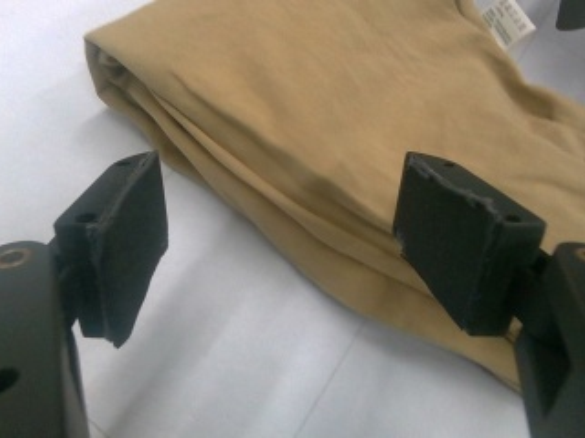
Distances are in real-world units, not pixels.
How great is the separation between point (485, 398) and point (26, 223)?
0.17 m

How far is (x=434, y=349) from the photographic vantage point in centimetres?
14.9

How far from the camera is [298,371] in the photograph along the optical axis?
13.3cm

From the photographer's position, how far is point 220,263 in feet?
0.47

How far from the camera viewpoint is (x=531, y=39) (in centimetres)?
25.4

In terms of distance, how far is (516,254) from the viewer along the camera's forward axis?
0.08 metres

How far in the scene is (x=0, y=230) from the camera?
0.13 metres

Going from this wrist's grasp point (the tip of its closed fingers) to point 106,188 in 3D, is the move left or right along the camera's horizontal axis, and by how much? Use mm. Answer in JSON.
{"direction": "left", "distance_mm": 36}

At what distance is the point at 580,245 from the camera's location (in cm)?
7.9

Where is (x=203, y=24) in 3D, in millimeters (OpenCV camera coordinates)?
(-33, -71, 143)

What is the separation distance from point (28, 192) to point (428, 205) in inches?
5.24

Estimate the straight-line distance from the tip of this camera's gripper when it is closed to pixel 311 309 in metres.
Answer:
0.05

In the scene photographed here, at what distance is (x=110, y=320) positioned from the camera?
0.07m

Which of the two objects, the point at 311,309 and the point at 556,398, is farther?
the point at 311,309

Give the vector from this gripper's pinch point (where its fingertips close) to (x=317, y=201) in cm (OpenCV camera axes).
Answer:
(1.4, -0.1, 2.3)

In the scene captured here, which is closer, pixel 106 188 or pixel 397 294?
pixel 106 188

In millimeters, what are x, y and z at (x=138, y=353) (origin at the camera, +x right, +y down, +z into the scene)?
(-49, 43, 122)

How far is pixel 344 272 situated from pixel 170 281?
60mm

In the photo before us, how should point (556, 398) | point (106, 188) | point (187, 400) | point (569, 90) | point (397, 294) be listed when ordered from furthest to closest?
point (569, 90) → point (397, 294) → point (187, 400) → point (106, 188) → point (556, 398)

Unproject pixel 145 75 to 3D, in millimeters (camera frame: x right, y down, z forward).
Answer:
(-49, -48, 128)

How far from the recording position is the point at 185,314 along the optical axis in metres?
0.13

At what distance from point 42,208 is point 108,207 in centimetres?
7.7

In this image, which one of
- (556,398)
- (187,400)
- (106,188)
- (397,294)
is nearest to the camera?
(556,398)

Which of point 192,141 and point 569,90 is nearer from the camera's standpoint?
point 192,141

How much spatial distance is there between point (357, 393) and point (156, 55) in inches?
5.21

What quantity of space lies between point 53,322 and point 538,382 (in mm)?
79

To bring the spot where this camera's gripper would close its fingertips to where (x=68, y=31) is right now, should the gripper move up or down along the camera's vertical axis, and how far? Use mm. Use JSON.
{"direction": "up", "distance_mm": 81}
